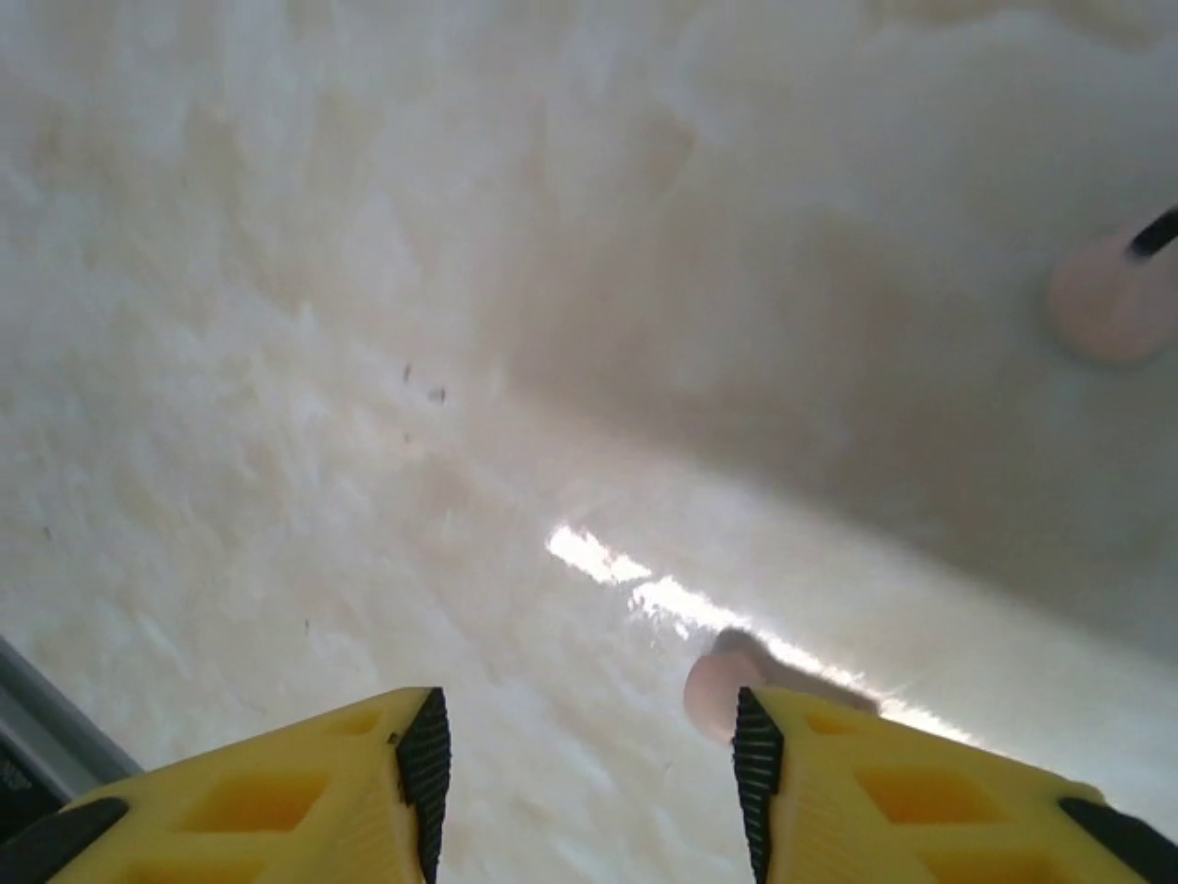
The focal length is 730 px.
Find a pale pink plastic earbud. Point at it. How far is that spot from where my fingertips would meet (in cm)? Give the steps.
Where the fingertips would meet: pixel (594, 723), depth: about 9.3 cm
Pale pink plastic earbud: pixel (1114, 290), depth: about 10.0 cm
Forward = object depth - fingertip depth = 10.0 - 9.3 = 0.7 cm
Right of the fingertips: about 7.3 cm
Down from the fingertips: about -5.8 cm
Total distance = sqrt(forward^2 + right^2 + down^2) = sqrt(0.7^2 + 7.3^2 + (-5.8)^2) = 9.3 cm
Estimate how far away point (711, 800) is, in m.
0.146
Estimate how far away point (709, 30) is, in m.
0.123
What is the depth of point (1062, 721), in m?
0.114
